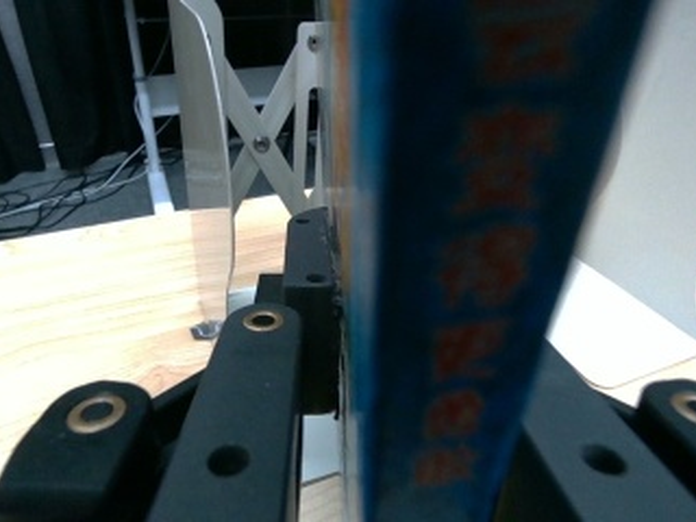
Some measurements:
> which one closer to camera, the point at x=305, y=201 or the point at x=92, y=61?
point at x=305, y=201
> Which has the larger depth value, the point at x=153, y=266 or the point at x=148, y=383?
point at x=153, y=266
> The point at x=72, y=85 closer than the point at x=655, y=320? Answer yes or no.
no
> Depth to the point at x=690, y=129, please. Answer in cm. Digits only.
27.2
